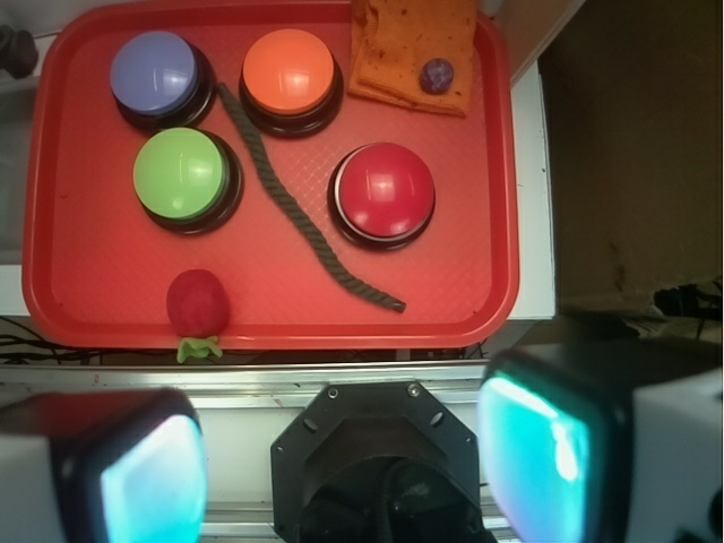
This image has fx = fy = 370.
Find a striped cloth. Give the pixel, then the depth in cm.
can't see any striped cloth
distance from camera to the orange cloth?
29.9 centimeters
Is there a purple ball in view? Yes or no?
yes
